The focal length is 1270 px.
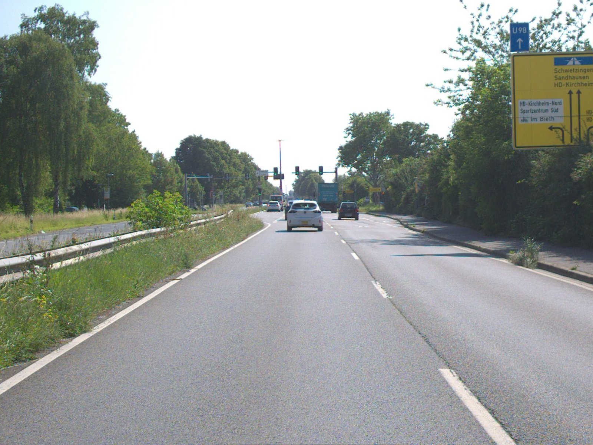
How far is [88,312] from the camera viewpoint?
14.0 m

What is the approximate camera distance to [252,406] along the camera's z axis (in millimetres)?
9236

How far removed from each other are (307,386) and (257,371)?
923 mm

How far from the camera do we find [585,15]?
53698mm

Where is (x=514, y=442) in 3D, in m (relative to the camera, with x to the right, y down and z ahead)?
(1.39, 1.39, 8.06)

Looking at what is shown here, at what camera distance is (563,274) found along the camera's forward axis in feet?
84.4

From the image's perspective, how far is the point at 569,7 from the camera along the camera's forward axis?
50.9m

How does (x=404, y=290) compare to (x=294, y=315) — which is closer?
(x=294, y=315)

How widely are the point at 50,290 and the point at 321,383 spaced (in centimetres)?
424

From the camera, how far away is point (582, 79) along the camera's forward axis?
1557 inches

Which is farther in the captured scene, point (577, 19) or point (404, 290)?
point (577, 19)

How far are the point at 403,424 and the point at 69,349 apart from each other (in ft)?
16.3

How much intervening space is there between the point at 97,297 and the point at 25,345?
3.05 m

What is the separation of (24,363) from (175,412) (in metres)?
2.82

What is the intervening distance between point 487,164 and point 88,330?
37.5m

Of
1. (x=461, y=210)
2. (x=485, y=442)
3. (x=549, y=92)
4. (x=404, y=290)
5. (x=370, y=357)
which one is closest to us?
(x=485, y=442)

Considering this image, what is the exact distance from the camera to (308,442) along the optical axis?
807cm

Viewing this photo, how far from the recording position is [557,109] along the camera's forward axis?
39.6 metres

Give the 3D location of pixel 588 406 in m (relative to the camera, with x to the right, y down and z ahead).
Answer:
(2.19, 1.37, 9.48)

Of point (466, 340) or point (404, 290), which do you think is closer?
point (466, 340)

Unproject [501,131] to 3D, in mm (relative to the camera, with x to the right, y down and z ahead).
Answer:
(7978, -3515, 49276)

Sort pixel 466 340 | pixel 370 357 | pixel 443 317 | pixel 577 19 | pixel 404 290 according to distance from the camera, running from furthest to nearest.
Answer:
pixel 577 19 > pixel 404 290 > pixel 443 317 > pixel 466 340 > pixel 370 357

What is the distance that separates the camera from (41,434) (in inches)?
327
